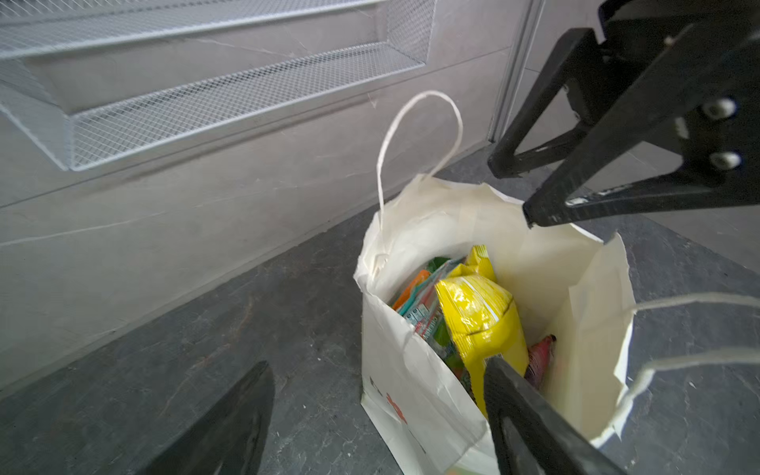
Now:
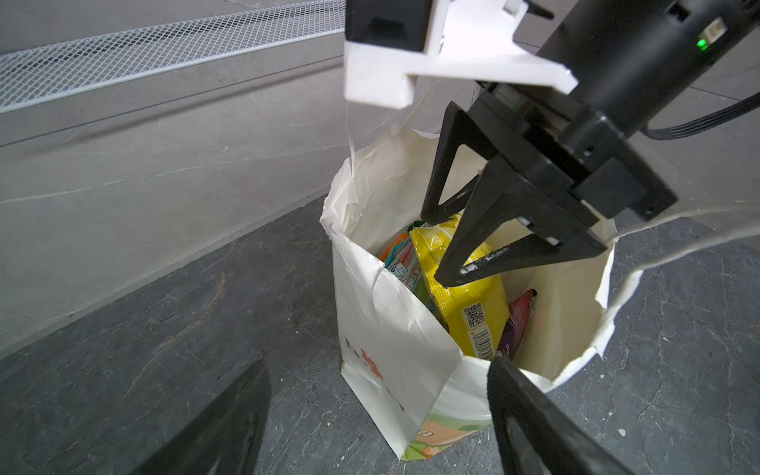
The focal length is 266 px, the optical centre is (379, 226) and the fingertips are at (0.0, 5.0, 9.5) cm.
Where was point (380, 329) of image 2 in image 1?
[408, 384]
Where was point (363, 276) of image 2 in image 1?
[394, 337]
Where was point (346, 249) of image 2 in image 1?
[380, 310]
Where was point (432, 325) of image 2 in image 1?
[460, 394]
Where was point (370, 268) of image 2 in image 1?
[402, 331]
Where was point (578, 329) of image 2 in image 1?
[598, 399]
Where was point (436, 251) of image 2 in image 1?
[459, 303]
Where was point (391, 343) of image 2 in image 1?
[419, 399]
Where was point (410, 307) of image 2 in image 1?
[439, 372]
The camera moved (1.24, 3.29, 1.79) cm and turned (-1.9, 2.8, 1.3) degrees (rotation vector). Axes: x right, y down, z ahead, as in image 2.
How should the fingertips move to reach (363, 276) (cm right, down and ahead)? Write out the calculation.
Match in image 1: (394, 337)
Lens distortion: small, but non-square pixels can throw off triangulation
Depth by eye: about 15.2 cm
Right of the camera: about -0.9 cm
Down from the camera: about 2.7 cm
From the fingertips = (right, down, depth) - fingertips = (-0.9, 2.7, 15.2) - (0.0, 5.0, 9.5) = (-0.9, -2.3, 5.7) cm
Would closing now pinch that exact spot? no
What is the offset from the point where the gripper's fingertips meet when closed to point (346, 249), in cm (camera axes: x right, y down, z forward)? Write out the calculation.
Match in image 1: (380, 310)
Lens distortion: small, but non-square pixels can throw off triangulation
Depth by eye: about 15.7 cm
Right of the camera: about -1.9 cm
Down from the camera: about 1.2 cm
From the fingertips = (right, down, depth) - fingertips = (-1.9, 1.2, 15.7) - (0.0, 5.0, 9.5) = (-1.9, -3.8, 6.2) cm
Would closing now pinch that exact spot? no
